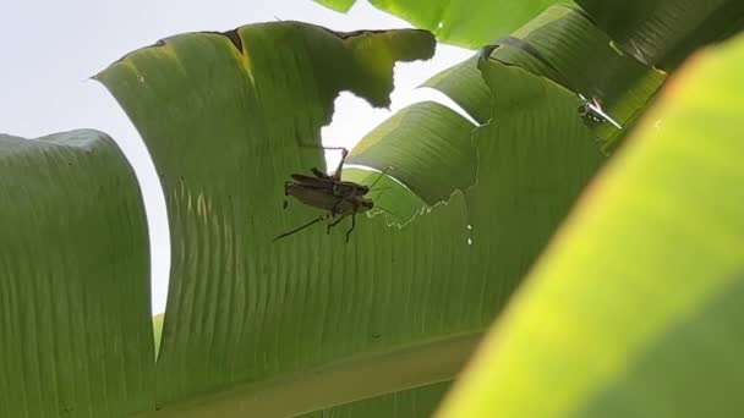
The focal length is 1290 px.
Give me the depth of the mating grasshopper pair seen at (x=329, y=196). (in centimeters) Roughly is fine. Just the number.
92
